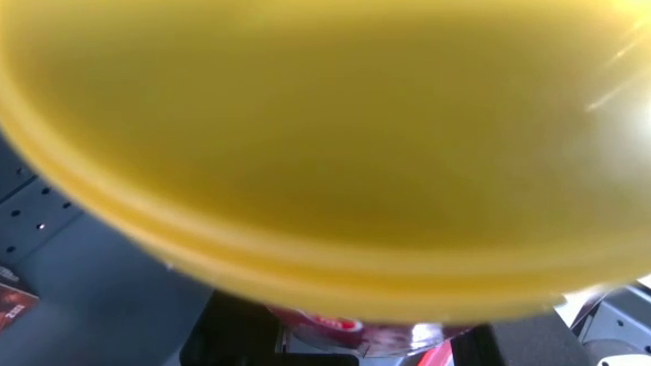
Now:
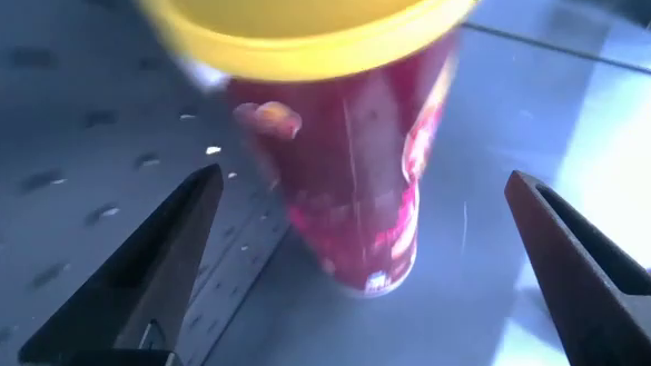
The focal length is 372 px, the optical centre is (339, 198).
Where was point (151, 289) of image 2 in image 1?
on the gripper
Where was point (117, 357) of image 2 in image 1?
on the gripper
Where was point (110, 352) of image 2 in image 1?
on the gripper
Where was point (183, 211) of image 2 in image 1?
on the gripper
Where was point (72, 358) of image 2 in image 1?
on the gripper
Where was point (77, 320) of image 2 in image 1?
on the gripper
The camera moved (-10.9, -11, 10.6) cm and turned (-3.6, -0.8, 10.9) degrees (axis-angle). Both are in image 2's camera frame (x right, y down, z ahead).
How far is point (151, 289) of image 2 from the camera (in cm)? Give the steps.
Match in image 1: it moves with the camera, so can't triangulate
Depth by eye ≈ 8.0 cm
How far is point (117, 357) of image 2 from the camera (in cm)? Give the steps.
Match in image 1: it moves with the camera, so can't triangulate
Depth by eye ≈ 6.4 cm
